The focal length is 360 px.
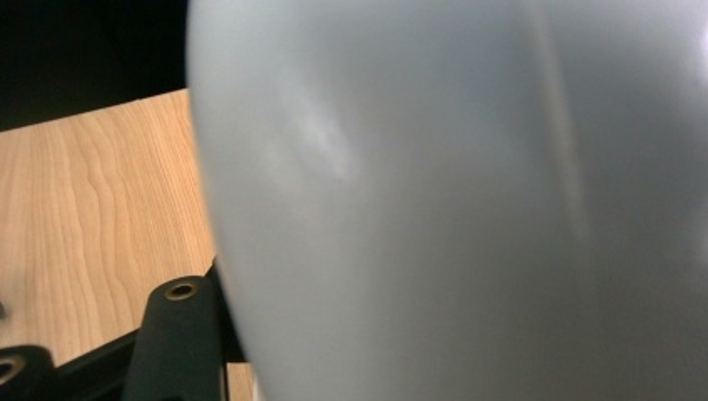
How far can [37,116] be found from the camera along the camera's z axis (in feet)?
3.436

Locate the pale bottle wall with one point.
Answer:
(466, 201)

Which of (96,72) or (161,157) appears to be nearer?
(161,157)

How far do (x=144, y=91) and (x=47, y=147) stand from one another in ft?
2.808

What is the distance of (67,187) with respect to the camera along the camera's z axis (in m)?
0.371

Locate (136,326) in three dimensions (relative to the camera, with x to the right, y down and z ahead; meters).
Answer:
(-0.170, 0.099, 0.282)

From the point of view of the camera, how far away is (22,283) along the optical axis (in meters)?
0.303

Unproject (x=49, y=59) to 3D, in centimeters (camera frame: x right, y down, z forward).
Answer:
(-83.7, -38.7, 99.2)

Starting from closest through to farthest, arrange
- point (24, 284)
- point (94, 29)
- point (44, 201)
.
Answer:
point (24, 284)
point (44, 201)
point (94, 29)

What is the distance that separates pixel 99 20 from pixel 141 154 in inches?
34.52

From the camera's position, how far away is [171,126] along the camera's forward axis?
0.438 m

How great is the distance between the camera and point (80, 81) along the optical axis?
1058mm

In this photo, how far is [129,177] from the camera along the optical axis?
38.2 centimetres

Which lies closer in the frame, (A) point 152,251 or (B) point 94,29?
(A) point 152,251

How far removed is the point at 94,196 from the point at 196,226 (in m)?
0.117

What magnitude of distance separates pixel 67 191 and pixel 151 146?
0.303 feet

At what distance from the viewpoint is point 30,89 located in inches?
39.64

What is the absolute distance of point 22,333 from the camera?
0.277 m
